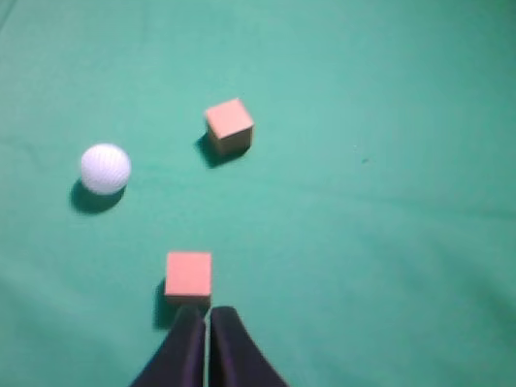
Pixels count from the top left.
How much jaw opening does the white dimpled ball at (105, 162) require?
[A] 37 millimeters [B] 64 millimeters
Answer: A
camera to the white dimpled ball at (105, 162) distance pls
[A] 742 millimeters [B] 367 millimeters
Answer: B
